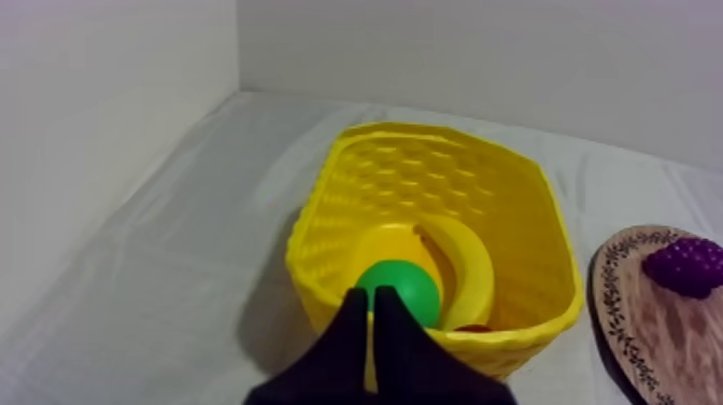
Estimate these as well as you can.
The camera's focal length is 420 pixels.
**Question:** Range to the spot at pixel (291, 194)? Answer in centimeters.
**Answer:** around 47.4 cm

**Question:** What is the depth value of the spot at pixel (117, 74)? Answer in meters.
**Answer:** around 0.398 m

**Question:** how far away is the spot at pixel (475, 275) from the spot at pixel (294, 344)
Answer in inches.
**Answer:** around 6.5 in

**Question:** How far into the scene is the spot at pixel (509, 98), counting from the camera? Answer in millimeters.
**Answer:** around 619 mm

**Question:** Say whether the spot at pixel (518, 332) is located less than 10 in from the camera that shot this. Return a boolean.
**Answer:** true

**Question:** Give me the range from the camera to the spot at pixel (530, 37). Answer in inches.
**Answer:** around 22.0 in

